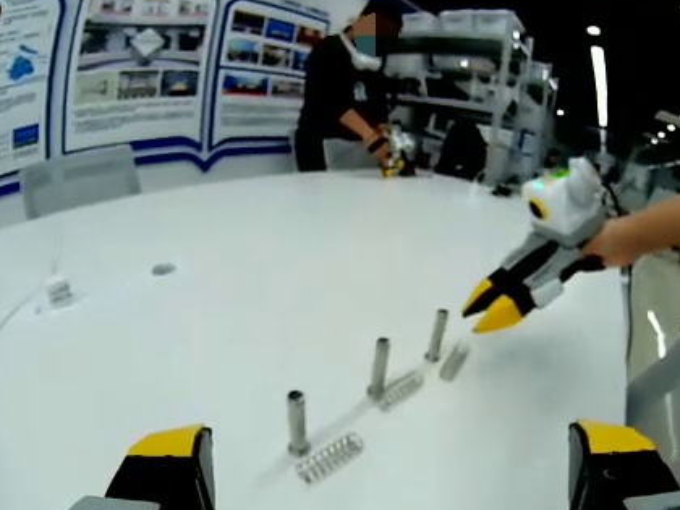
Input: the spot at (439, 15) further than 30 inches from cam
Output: Yes.
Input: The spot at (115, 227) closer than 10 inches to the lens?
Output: No.
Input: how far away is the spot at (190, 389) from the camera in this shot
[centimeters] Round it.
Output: 27 centimeters.
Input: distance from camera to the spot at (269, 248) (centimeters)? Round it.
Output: 58 centimeters.
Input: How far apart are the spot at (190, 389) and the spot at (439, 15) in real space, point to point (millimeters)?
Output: 2891 millimeters.
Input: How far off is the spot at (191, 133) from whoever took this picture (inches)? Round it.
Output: 80 inches.
